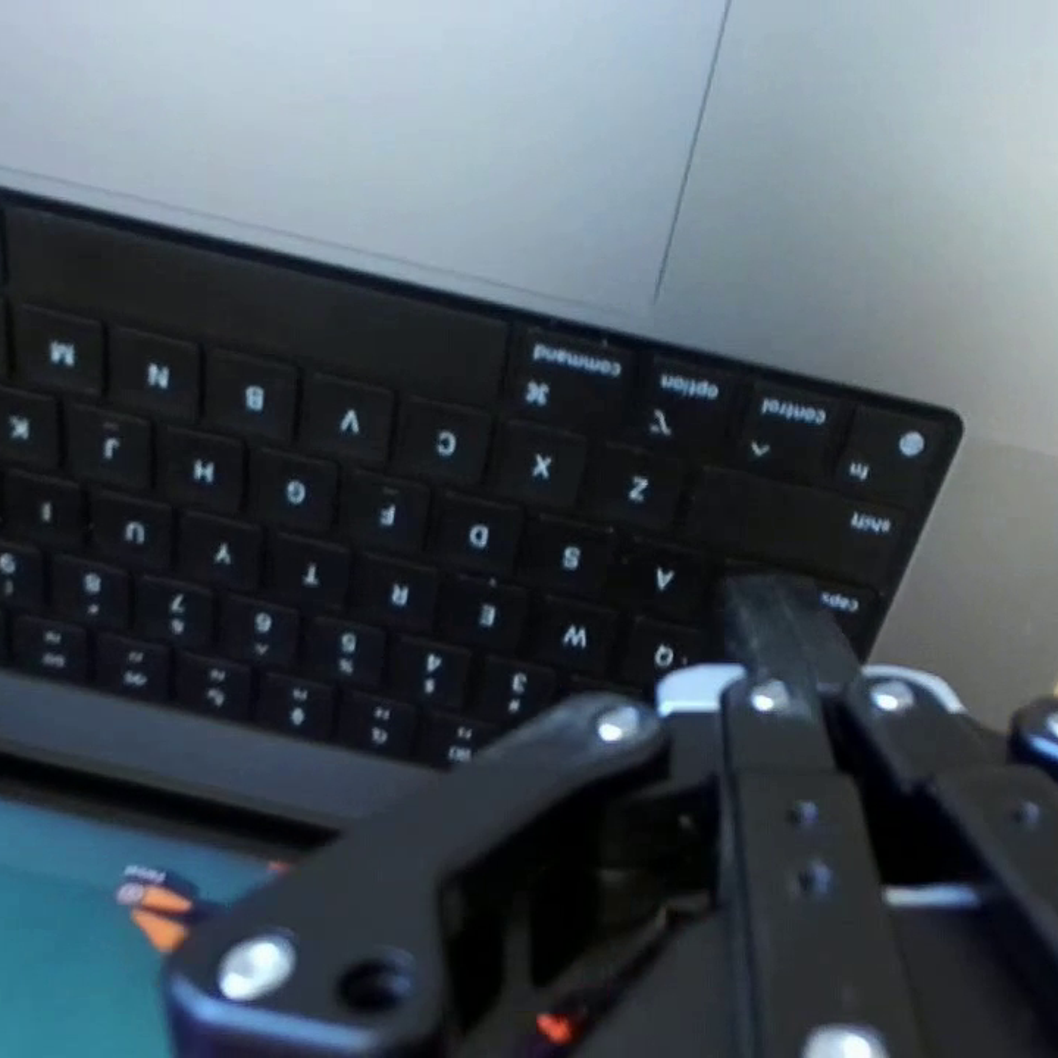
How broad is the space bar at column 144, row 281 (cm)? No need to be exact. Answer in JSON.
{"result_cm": 2}
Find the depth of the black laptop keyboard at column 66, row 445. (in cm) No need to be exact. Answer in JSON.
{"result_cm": 22}
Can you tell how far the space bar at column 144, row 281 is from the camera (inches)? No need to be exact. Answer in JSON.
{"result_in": 8}
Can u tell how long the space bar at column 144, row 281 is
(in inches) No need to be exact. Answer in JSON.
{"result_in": 4}
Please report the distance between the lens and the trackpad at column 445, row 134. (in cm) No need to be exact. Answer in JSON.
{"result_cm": 18}
